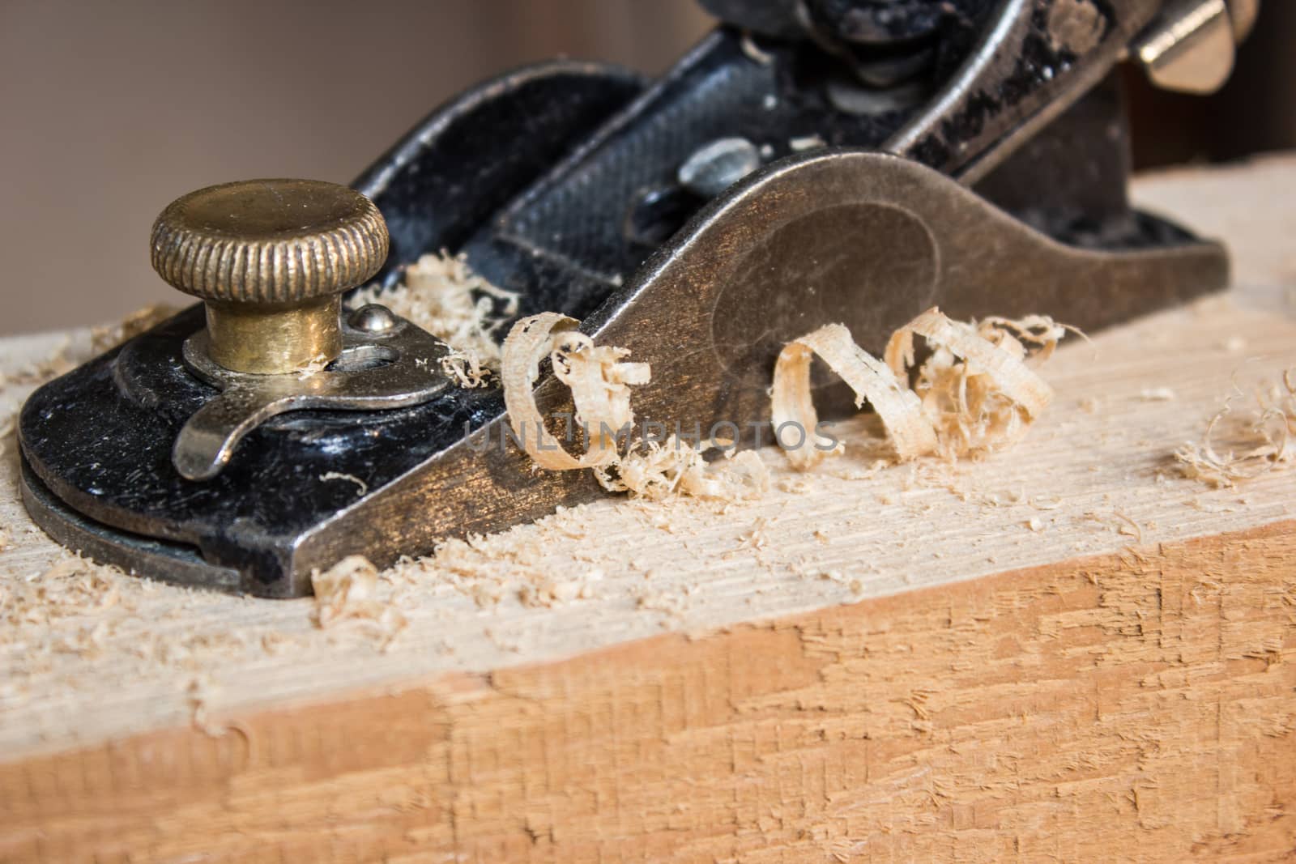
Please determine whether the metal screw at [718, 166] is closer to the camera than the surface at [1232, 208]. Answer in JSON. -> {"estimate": true}
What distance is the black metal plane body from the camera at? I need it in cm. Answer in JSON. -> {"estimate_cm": 21.3}
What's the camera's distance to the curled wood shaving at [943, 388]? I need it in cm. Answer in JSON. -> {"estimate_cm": 23.1}
